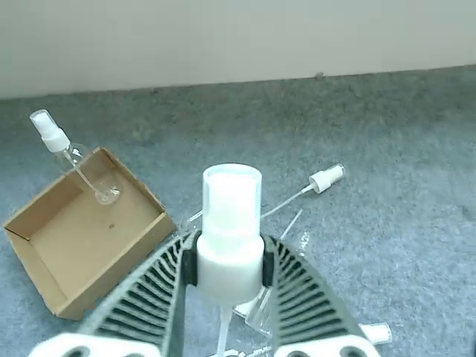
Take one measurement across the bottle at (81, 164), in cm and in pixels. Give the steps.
True size ≈ 14.8 cm
Endpoints: (30, 114), (117, 198)
Apparent size = √((117 - 30)² + (198 - 114)²) = 121 px
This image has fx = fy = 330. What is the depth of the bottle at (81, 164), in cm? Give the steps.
Depth = focal length · true size / apparent size = 330 · 14.8 / 121 = 40.4 cm
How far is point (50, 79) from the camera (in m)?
0.56
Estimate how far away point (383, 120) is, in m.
0.45
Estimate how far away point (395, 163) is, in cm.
41.3
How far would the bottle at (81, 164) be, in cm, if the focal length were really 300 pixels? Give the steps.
Depth = focal length · true size / apparent size = 300 · 14.8 / 121 = 36.7 cm
